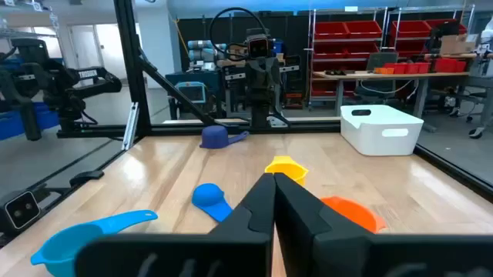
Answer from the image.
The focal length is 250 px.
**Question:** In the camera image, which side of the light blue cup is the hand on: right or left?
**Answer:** Right.

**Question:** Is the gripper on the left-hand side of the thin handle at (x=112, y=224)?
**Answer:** No.

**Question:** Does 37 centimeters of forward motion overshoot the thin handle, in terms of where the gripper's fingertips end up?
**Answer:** Yes.

